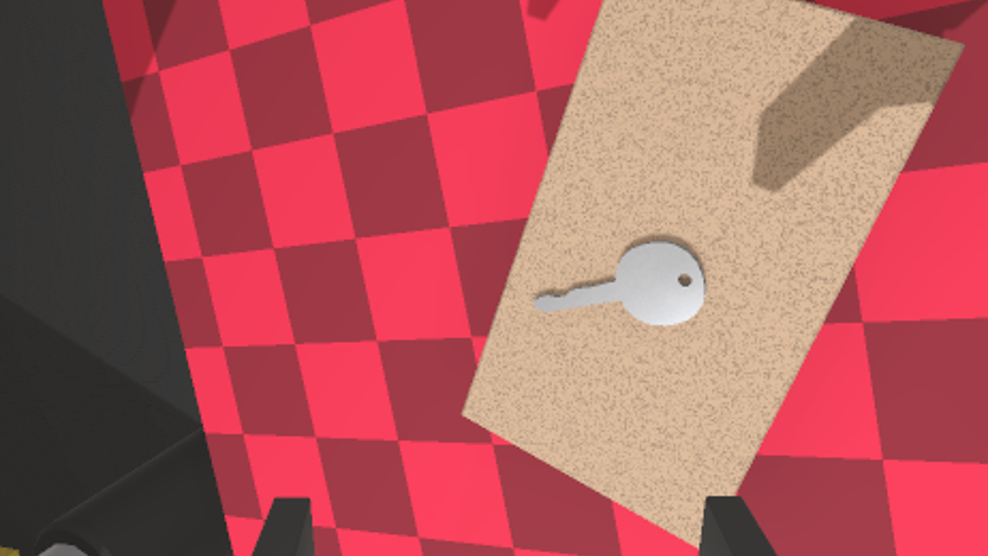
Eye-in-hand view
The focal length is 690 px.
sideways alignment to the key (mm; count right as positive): 50
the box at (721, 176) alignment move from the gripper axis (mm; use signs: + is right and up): (69, 46)
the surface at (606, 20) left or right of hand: right
